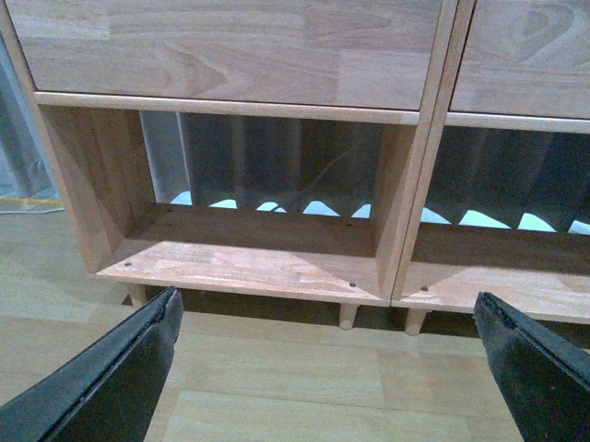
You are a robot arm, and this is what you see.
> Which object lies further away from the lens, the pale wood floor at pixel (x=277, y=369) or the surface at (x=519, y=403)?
I think the pale wood floor at pixel (x=277, y=369).
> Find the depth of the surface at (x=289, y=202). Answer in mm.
Depth: 959 millimeters.
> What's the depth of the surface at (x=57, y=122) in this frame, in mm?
Looks like 542 millimeters.
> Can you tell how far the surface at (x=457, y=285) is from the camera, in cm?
About 71.7 centimeters.
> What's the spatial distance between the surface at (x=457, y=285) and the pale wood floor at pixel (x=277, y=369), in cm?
Close to 38.5 centimeters.
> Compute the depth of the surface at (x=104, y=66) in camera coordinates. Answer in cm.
About 46.2 centimeters.
